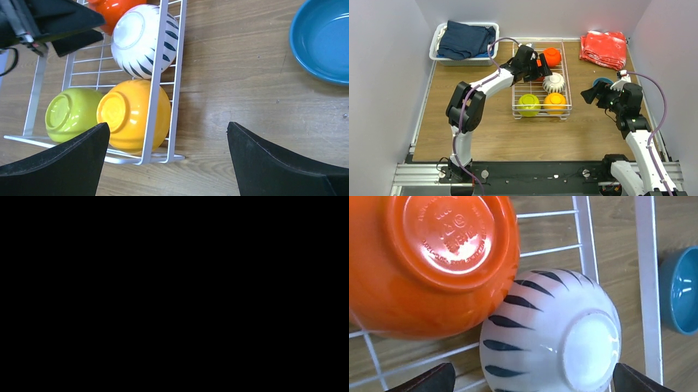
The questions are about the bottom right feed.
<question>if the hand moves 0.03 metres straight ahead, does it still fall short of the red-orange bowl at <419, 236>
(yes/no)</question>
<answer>No.</answer>
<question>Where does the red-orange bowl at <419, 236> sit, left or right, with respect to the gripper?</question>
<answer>Left.</answer>
